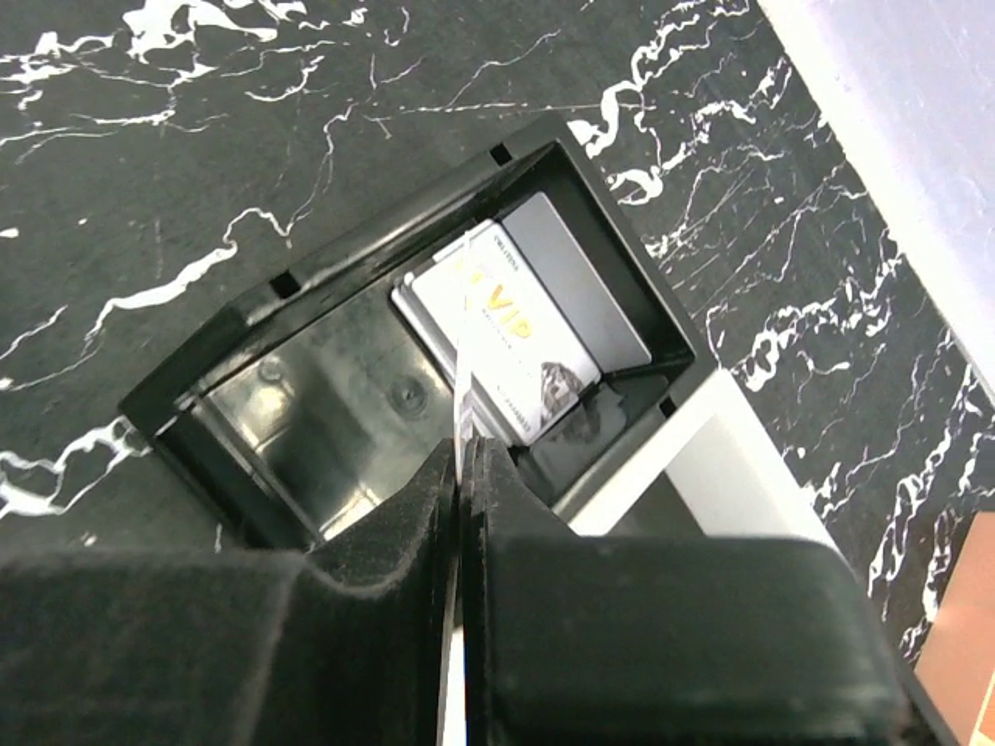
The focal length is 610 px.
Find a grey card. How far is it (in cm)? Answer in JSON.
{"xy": [537, 229], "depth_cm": 25.9}
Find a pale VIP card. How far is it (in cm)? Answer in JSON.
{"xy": [534, 366], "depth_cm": 27.6}
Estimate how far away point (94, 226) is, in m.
0.23
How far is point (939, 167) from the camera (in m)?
0.42
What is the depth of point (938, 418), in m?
0.44
